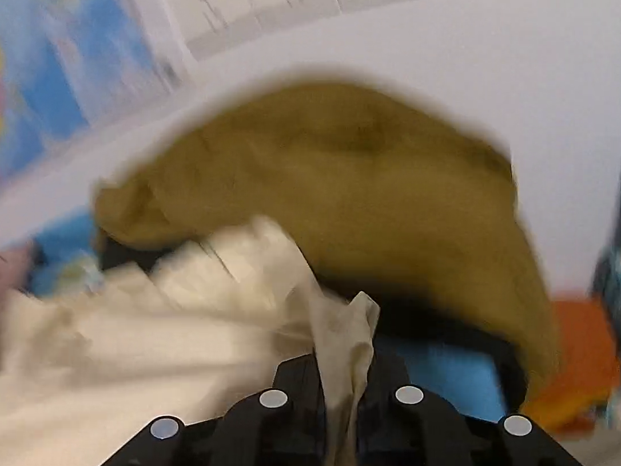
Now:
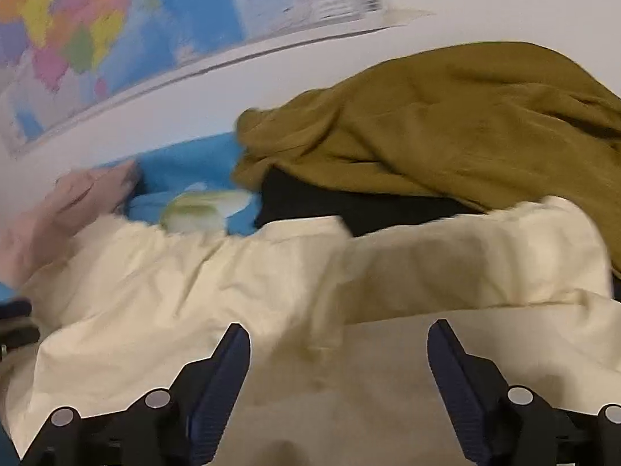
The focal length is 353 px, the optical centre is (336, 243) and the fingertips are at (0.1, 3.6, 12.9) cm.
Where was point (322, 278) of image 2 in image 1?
[121, 322]
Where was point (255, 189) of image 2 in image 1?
[105, 255]
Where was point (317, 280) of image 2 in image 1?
[118, 324]
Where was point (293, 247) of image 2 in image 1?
[105, 301]
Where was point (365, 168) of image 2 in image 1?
[161, 227]
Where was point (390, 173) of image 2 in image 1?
[172, 228]
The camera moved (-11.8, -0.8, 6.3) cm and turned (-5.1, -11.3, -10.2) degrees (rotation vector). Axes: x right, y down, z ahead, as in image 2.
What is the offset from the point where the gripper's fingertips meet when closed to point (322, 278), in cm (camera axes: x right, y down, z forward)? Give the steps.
Same point in image 1: (121, 322)
Lens distortion: too large to triangulate
Depth ~ 19.8 cm
Right of the camera = (x - centre x) * depth / focal length = (322 - 336) * 19.8 / 353 = -0.8 cm
Down from the camera = (y - centre y) * depth / focal length = (278 - 243) * 19.8 / 353 = 2.0 cm
Offset = (right, down, depth) - fingertips = (-0.8, 2.0, 19.8) - (0.1, 3.6, 12.9) = (-0.9, -1.6, 6.9) cm
Is that point where the fingertips would close? no
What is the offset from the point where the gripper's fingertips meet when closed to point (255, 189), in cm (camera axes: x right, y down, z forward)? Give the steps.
Same point in image 1: (105, 255)
Lens distortion: too large to triangulate
Depth ~ 34.2 cm
Right of the camera ~ -8.0 cm
Down from the camera ~ -5.4 cm
Offset = (right, down, depth) - fingertips = (-8.0, -5.4, 34.2) - (0.1, 3.6, 12.9) = (-8.1, -9.0, 21.3) cm
Is that point where the fingertips would close? no
